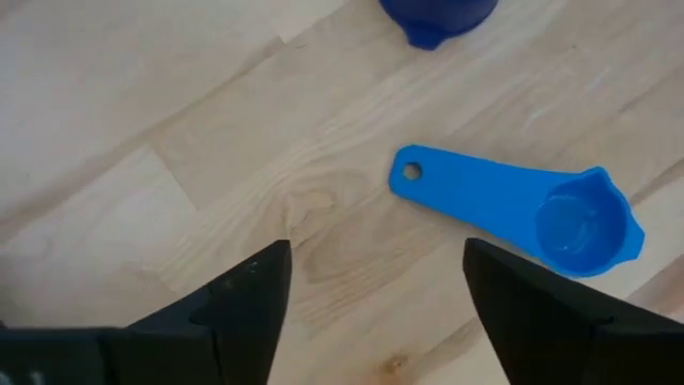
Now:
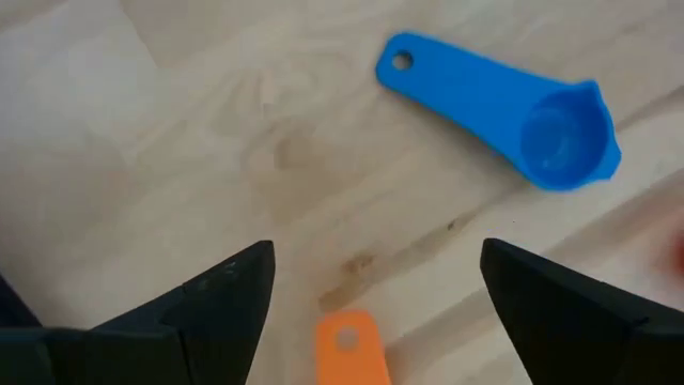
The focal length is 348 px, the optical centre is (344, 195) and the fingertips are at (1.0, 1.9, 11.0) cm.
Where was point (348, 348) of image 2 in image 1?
out of view
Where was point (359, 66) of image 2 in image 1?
[373, 180]
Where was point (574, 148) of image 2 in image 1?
[592, 233]
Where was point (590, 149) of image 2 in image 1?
[609, 232]
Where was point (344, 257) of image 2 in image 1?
[380, 359]
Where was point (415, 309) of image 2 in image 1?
out of view
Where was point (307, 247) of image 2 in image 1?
[343, 353]
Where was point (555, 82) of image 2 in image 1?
[561, 175]
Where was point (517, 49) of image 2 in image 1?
[517, 144]
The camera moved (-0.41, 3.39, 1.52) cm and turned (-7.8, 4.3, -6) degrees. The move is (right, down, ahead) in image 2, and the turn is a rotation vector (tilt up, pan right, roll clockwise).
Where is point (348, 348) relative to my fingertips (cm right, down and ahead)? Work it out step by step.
Match in image 1: out of view, so can't triangulate
Depth by eye ≈ 16.0 cm
Right of the camera = (x - centre x) * depth / focal length = (348 - 344) * 16.0 / 348 = 0.2 cm
Down from the camera = (y - centre y) * depth / focal length = (348 - 195) * 16.0 / 348 = 7.0 cm
Offset = (right, down, depth) - fingertips = (0.2, 7.0, 16.0) - (1.0, 1.9, 11.0) = (-0.8, 5.1, 5.0) cm
Between the fingers? no
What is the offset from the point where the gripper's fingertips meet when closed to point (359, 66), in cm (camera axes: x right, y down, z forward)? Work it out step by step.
Match in image 1: (373, 180)
Lens distortion: small
Without the rotation = (373, 180) rotated by (7.8, -4.3, 6) degrees = (351, 134)
Shift in y = 134 - 66 = 68 px
Pixels from centre = 134 - 195 = -61 px
Depth = (focal length * move down - pixels from centre * move ahead) / shift = (348 * 3.39 - (-61) * 1.52) / 68 = (1179.72 - (-92.72)) / 68 = 1272.44 / 68 = 18.7 cm
Right of the camera = (x - centre x) * depth / focal length = (359 - 344) * 18.7 / 348 = 0.8 cm
Down from the camera = (y - centre y) * depth / focal length = (66 - 195) * 18.7 / 348 = -6.9 cm
Offset = (right, down, depth) - fingertips = (0.8, -6.9, 18.7) - (1.0, 1.9, 11.0) = (-0.2, -8.8, 7.7) cm
Between the fingers? no
